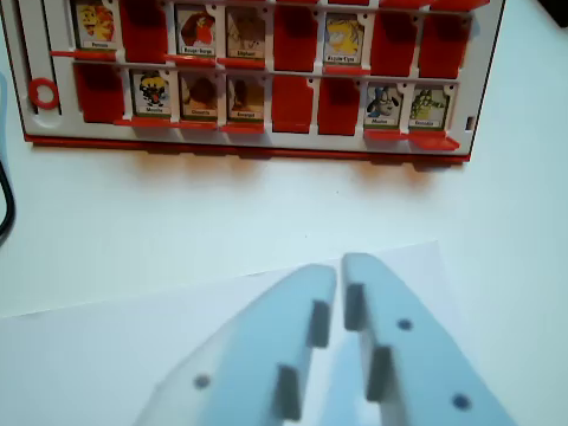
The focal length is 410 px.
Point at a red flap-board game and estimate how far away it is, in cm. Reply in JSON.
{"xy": [316, 55], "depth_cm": 26.1}
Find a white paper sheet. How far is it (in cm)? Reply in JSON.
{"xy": [58, 382], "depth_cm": 22.9}
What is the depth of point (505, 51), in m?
0.34
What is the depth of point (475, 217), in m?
0.28
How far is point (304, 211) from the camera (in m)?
0.28
